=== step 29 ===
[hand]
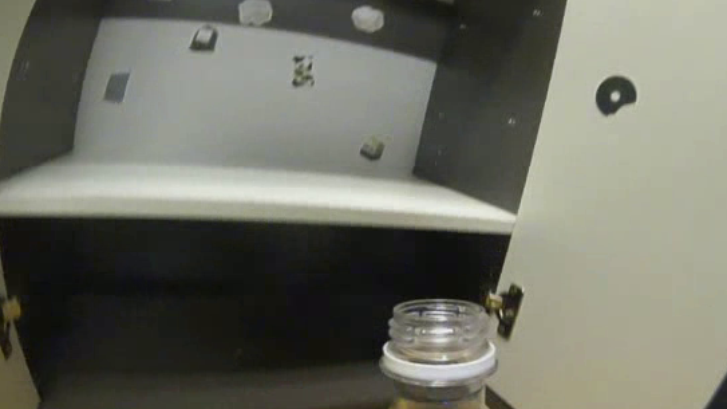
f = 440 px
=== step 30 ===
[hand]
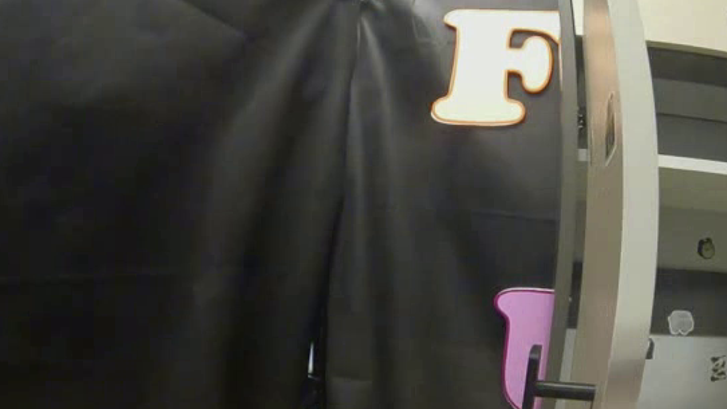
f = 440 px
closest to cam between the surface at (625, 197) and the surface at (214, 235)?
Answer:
The surface at (625, 197).
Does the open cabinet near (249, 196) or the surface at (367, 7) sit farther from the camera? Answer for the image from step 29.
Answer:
The surface at (367, 7).
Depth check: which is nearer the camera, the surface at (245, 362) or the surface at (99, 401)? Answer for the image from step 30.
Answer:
The surface at (99, 401).
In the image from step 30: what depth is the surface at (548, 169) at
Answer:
~66.7 centimetres.
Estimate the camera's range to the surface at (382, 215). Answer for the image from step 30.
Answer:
~79.7 centimetres.
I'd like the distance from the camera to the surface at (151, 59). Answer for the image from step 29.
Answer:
~48.3 centimetres.
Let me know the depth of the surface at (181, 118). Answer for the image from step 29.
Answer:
~52.2 centimetres.
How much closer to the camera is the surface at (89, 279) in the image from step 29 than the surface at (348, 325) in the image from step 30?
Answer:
33.5 centimetres.
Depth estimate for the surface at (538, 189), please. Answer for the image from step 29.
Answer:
~35.9 centimetres.
